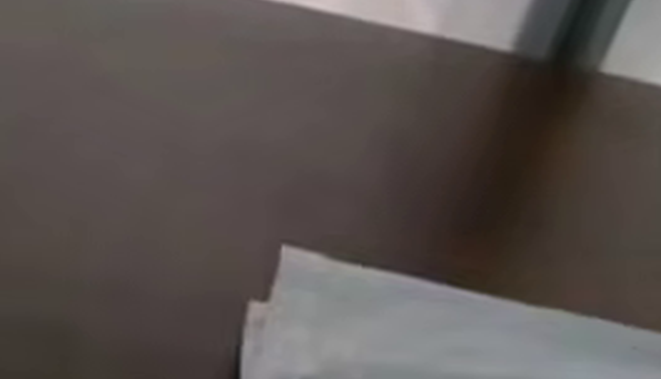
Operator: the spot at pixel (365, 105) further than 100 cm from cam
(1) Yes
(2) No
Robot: (2)
